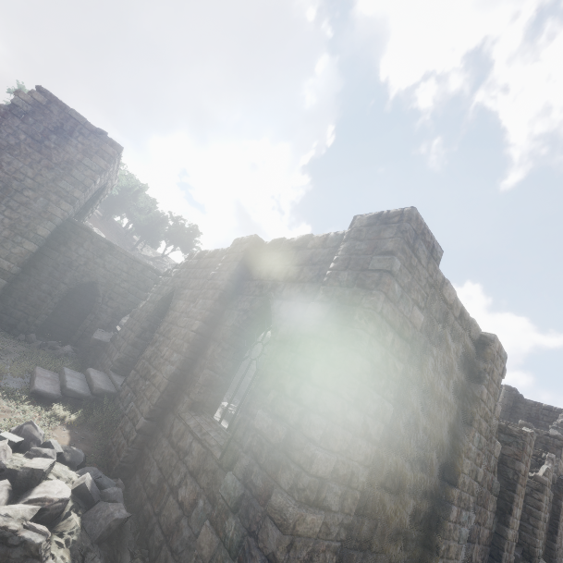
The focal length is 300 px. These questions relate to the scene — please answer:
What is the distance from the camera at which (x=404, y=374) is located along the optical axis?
5383 mm

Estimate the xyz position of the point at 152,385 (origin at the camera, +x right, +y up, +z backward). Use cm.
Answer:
(-344, -280, -792)

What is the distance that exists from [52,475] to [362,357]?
541cm

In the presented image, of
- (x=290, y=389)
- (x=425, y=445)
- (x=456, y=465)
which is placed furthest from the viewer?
(x=456, y=465)

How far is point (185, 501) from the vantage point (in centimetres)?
525

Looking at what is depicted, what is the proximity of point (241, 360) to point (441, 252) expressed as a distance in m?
4.86

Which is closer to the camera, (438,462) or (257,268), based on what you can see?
(438,462)

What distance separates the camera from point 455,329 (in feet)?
21.5

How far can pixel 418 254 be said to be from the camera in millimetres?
5034

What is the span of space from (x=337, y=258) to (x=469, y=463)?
5.60 meters

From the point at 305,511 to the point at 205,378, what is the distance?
13.5 ft

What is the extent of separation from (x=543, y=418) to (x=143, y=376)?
102ft

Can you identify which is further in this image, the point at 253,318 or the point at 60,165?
the point at 60,165

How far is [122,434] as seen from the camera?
7.49 metres

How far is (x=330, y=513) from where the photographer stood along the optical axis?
3.86 metres

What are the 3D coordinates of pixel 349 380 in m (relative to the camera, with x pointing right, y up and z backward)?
(0.95, -1.37, -4.03)

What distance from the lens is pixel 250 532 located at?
3.68 metres

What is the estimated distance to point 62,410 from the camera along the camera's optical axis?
27.3 ft

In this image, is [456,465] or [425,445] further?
[456,465]

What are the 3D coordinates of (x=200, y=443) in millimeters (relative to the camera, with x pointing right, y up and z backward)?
(-1602, -3212, -5846)

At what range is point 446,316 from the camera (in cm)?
636

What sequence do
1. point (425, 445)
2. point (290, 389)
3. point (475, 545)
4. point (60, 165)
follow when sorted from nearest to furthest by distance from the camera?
1. point (290, 389)
2. point (425, 445)
3. point (475, 545)
4. point (60, 165)

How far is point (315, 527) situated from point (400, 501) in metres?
2.63
